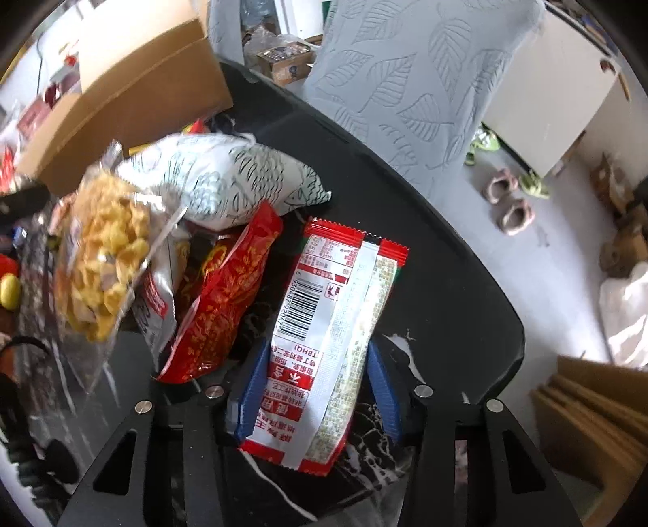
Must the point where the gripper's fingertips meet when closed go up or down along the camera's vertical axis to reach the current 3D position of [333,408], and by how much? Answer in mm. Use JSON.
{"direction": "down", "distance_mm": 27}

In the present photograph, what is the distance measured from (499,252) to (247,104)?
3.464 ft

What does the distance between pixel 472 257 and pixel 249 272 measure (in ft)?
0.47

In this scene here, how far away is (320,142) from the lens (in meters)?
0.18

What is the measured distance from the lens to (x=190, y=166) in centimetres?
9.2

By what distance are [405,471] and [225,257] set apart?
0.16 meters

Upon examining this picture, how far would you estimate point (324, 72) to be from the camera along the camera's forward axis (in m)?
0.43

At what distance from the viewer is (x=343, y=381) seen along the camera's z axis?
111 millimetres

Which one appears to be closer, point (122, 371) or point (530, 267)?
point (122, 371)

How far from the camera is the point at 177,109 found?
16.6cm

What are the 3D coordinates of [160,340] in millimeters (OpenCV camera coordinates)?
(-70, 28, 92)

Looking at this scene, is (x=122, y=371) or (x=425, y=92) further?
(x=425, y=92)

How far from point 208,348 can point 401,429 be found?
3.48 inches

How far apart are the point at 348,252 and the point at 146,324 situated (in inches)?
4.12

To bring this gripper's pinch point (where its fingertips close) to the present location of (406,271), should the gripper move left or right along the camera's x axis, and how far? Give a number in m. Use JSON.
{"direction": "right", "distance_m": 0.053}

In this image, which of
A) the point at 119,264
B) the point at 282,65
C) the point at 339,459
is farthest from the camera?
the point at 282,65

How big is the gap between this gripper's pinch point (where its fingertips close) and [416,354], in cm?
5.7

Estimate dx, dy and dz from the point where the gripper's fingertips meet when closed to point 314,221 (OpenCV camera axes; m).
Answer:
(-0.004, -0.066, 0.004)

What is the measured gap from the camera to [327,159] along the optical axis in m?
0.18

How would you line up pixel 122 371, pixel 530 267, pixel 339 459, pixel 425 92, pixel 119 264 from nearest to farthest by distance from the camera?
1. pixel 119 264
2. pixel 339 459
3. pixel 122 371
4. pixel 425 92
5. pixel 530 267

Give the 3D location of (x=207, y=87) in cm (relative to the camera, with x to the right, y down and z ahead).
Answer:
(-10.3, -17.3, 16.3)

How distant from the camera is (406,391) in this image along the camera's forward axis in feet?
0.25

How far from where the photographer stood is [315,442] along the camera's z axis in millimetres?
104

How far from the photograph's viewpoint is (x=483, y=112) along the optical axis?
28.3 centimetres

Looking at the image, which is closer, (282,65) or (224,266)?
(224,266)

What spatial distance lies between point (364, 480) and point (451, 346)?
10.1 cm

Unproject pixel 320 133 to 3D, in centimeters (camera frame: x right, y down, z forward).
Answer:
(0.1, -12.2, 18.8)
